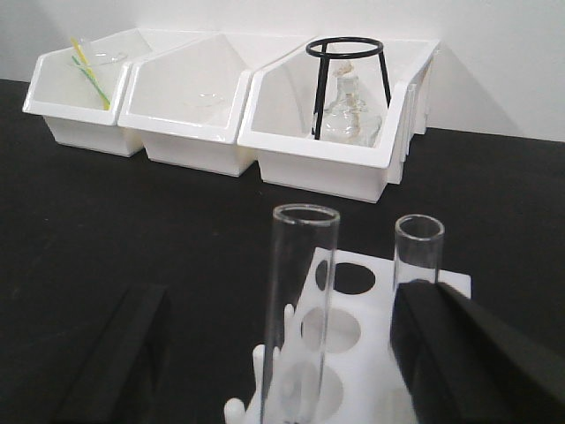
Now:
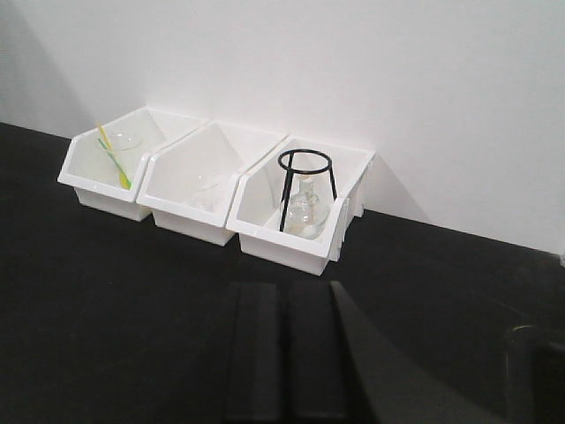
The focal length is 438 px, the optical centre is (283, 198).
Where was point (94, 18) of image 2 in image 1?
out of view
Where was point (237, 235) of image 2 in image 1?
[255, 161]
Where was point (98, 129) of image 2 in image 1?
[73, 47]
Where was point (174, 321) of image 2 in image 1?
[165, 269]
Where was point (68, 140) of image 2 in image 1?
hidden
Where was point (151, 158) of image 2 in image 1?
[133, 66]
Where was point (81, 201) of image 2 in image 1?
[57, 139]
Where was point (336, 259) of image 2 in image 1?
[398, 180]
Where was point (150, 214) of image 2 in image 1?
[142, 146]
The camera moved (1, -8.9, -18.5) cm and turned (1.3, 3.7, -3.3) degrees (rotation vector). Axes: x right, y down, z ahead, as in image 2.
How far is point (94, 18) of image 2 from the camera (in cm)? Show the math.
Match in image 1: out of view, so can't triangulate
Estimated depth ≈ 83.2 cm
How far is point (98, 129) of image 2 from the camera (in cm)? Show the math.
Match in image 1: (73, 47)
Lens distortion: small
With the camera's turn undone = (73, 47) rotated by (-1.3, -3.7, 3.3) degrees = (48, 40)
Parallax in y = 40 − 129 = -89 px
Pixels from centre = 40 − 198 = -158 px
Depth = (focal length × move down − pixels from centre × move ahead) / parallax = (438 × (-8.9) − (-158) × (-18.5)) / (-89) = (-3898.2 − 2923) / (-89) = -6821.2 / (-89) = 76.6 cm
